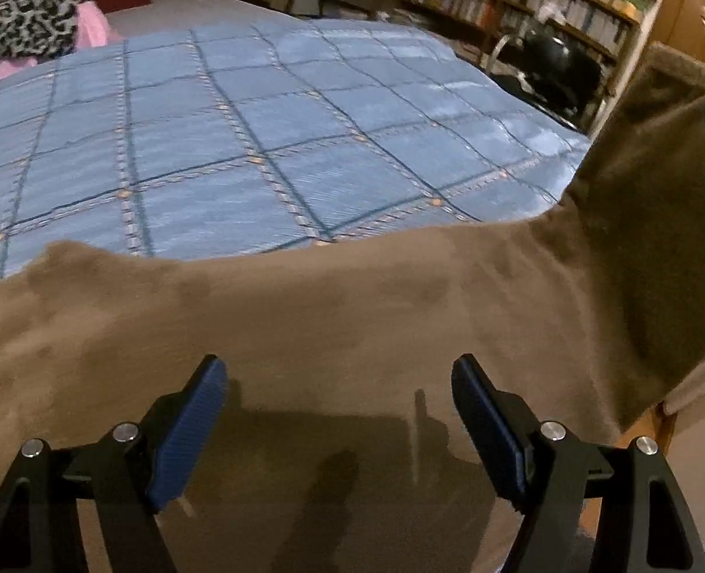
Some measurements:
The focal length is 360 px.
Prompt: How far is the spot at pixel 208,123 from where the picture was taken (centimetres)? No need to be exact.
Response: The depth is 35 centimetres.

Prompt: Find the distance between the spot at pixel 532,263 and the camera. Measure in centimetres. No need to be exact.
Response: I'd say 23 centimetres.

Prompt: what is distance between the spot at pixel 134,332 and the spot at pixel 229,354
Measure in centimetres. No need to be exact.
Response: I get 5 centimetres.

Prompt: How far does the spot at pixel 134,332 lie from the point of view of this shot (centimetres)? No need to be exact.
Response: Around 15 centimetres.

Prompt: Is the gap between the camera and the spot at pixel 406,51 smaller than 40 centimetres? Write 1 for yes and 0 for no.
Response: 0

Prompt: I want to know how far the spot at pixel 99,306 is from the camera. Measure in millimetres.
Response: 154 millimetres from the camera.

